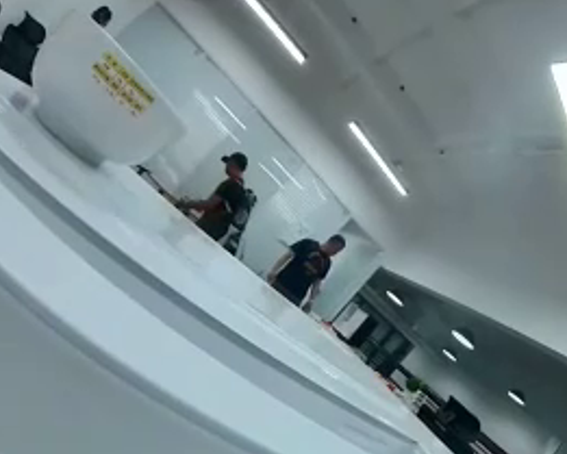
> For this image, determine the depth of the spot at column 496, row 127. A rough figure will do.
343 cm
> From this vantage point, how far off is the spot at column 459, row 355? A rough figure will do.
448 cm
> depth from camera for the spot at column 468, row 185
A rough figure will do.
444 cm
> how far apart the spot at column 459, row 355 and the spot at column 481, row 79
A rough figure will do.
402 cm
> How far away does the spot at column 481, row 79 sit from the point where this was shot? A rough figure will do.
322 cm
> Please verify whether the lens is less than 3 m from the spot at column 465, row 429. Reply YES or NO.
YES
